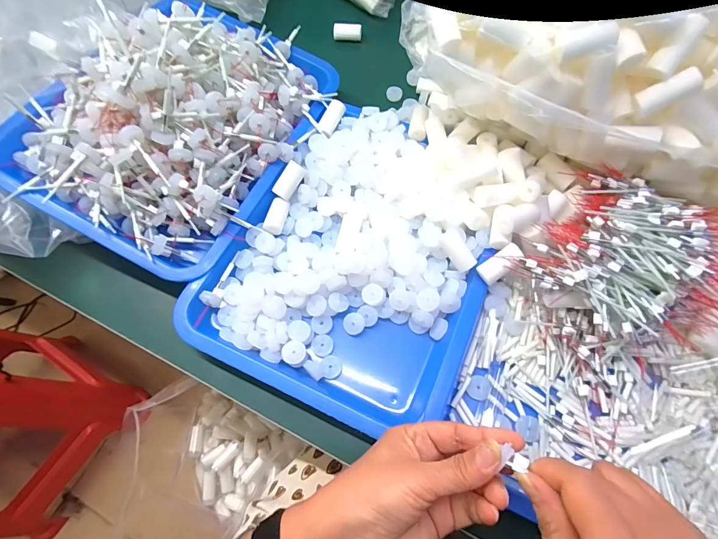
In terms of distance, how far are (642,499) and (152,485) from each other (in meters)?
0.558

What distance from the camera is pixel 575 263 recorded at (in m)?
0.306

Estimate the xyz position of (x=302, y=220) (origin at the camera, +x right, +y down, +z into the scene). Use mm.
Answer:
(-62, -53, 401)

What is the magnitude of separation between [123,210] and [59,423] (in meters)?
0.748

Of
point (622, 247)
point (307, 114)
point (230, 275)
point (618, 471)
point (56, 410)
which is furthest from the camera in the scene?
point (56, 410)

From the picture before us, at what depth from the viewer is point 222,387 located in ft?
1.142

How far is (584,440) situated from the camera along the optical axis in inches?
12.18

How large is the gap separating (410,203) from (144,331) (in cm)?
30.7

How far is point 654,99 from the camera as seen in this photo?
291 mm

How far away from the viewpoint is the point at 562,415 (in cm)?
31.9

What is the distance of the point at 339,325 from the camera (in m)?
0.364

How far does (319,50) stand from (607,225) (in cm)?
46.0

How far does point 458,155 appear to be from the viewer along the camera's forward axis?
1.260 feet

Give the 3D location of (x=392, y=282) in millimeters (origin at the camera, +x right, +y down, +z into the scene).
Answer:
(33, 13, 359)

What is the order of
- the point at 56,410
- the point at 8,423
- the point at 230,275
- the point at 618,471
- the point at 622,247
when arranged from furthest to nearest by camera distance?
1. the point at 56,410
2. the point at 8,423
3. the point at 230,275
4. the point at 622,247
5. the point at 618,471

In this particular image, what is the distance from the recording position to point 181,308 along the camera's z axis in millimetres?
348

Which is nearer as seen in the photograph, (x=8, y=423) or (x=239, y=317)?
(x=239, y=317)

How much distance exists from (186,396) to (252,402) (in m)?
0.296

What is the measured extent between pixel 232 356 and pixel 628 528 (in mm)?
293

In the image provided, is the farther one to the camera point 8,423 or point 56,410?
point 56,410

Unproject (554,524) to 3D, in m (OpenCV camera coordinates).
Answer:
(0.108, 0.142, 0.205)

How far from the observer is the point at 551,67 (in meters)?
0.292

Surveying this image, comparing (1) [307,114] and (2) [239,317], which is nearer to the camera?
(2) [239,317]
